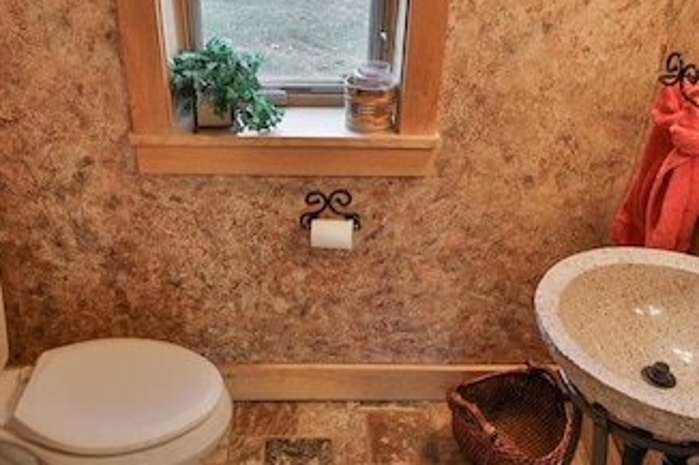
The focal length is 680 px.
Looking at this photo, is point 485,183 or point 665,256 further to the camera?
point 485,183

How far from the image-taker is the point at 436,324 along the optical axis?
204 centimetres

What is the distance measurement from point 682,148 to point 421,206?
644mm

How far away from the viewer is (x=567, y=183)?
1.83 metres

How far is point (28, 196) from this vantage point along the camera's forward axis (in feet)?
5.69

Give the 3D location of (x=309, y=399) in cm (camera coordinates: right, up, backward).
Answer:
(-13, -54, -216)

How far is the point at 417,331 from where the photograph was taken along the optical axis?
2053 mm

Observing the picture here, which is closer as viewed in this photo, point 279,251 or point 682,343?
point 682,343

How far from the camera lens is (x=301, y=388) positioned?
214cm

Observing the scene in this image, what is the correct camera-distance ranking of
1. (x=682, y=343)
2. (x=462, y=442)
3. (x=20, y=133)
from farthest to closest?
(x=462, y=442) > (x=20, y=133) > (x=682, y=343)

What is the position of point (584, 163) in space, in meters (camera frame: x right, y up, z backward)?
(0.61, 0.18, -1.81)

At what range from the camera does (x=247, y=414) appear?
6.93 ft

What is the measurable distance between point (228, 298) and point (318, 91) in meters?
0.65

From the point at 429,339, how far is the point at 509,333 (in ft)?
0.79

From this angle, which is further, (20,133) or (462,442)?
(462,442)

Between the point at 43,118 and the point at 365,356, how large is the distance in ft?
3.75

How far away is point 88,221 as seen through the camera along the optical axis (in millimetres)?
1788

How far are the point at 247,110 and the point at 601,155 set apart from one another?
0.92 meters

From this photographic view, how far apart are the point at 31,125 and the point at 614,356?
1.43m

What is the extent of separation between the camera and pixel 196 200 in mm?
1786

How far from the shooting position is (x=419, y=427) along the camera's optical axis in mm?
2101

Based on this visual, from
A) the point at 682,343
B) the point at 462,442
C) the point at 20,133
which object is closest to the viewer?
the point at 682,343

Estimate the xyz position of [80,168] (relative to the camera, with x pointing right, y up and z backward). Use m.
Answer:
(-0.70, 0.17, -1.71)
